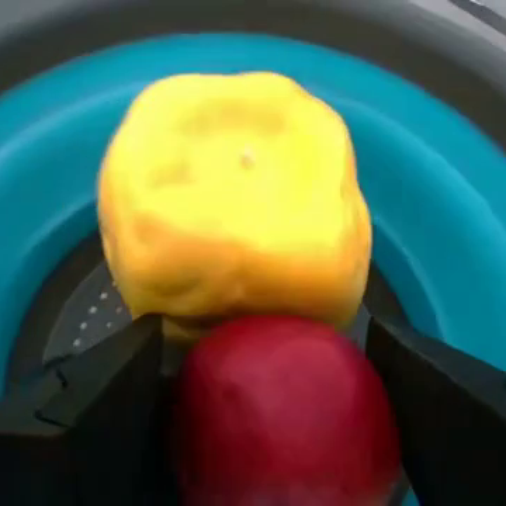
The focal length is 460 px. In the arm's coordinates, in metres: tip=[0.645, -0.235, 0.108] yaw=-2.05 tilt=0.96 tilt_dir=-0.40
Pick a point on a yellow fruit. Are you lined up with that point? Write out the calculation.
Yellow fruit: at (236, 196)
Where the gripper would land if lowered straight down: (266, 332)
Error right in the image: about -0.004 m
Error up in the image: about 0.018 m
Image right, in the arm's axes = (cos(yaw), sin(yaw)) = (cos(-2.05), sin(-2.05)) = (-0.461, -0.887)
Image up, in the arm's axes = (-sin(yaw), cos(yaw)) = (0.887, -0.461)
Move = error right * image right + error up * image up = -0.004 * (-0.461, -0.887) + 0.018 * (0.887, -0.461) = (0.018, -0.005) m
Target = tip + move = (0.645, -0.235) + (0.018, -0.005) = (0.663, -0.240) m
Length of the move = sqrt(0.018^2 + (-0.005)^2) = 0.019 m
Lined up (within 0.02 m)? 0.019 < 0.02, so yes
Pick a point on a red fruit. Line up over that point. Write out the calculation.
Red fruit: at (286, 411)
Where the gripper would land if lowered straight down: (266, 332)
Error right in the image: about 0.003 m
Error up in the image: about -0.023 m
Image right, in the arm's axes = (cos(yaw), sin(yaw)) = (cos(-2.05), sin(-2.05)) = (-0.461, -0.887)
Image up, in the arm's axes = (-sin(yaw), cos(yaw)) = (0.887, -0.461)
Move = error right * image right + error up * image up = 0.003 * (-0.461, -0.887) + (-0.023) * (0.887, -0.461) = (-0.022, 0.008) m
Target = tip + move = (0.645, -0.235) + (-0.022, 0.008) = (0.623, -0.227) m
Length of the move = sqrt((-0.022)^2 + 0.008^2) = 0.023 m
Lined up before moving (within 0.02 m)? 0.023 >= 0.02, so no
